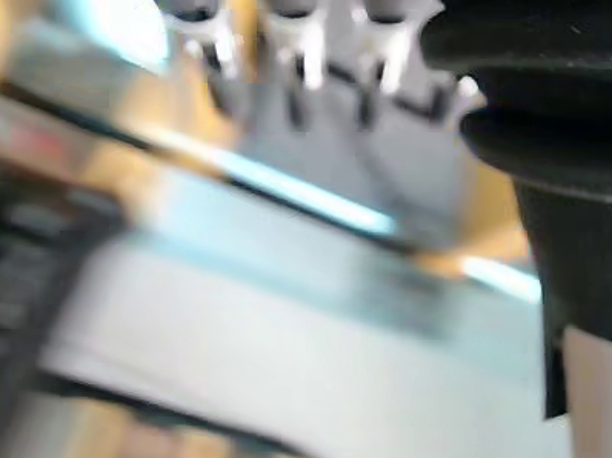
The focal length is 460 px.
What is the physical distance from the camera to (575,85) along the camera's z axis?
5.7 cm

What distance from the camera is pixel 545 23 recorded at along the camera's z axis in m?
0.048

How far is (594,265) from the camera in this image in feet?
0.265

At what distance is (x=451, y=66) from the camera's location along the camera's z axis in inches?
2.62

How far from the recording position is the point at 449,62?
6.5cm

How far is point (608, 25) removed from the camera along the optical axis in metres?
0.044

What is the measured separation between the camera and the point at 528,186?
7.6 centimetres

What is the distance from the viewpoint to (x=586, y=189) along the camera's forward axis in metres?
0.059

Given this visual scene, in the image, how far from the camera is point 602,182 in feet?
0.187
